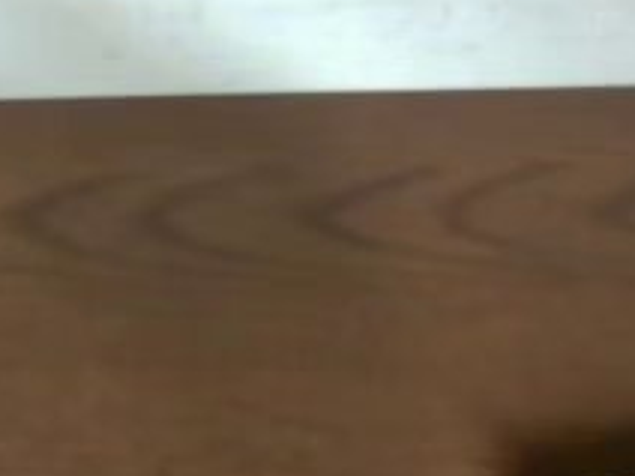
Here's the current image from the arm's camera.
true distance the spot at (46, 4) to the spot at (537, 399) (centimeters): 40
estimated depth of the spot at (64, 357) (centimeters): 60
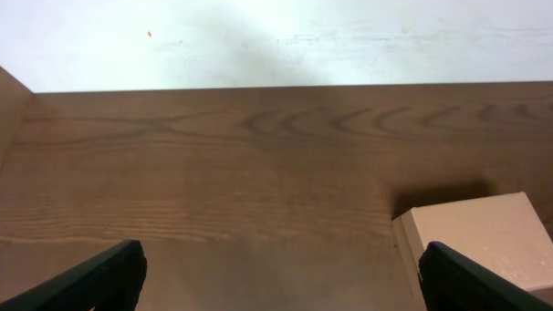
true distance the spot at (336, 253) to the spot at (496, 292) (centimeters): 51
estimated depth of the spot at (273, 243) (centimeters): 56
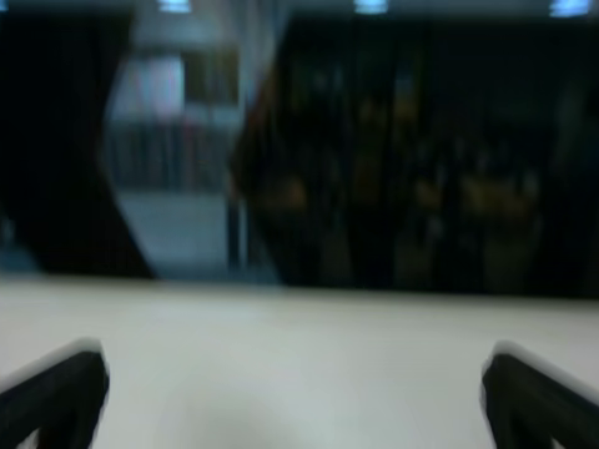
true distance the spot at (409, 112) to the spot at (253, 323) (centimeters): 41
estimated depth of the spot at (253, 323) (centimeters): 67
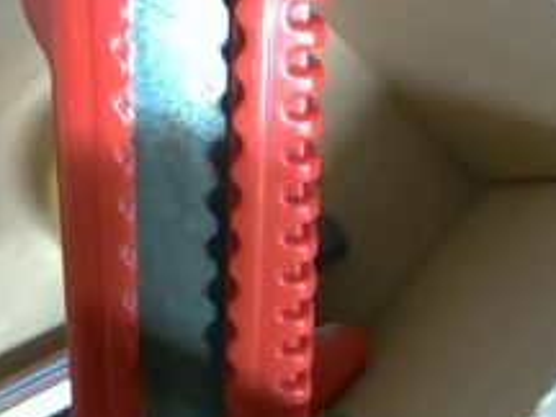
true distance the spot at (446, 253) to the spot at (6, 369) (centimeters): 14
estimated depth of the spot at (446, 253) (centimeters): 26
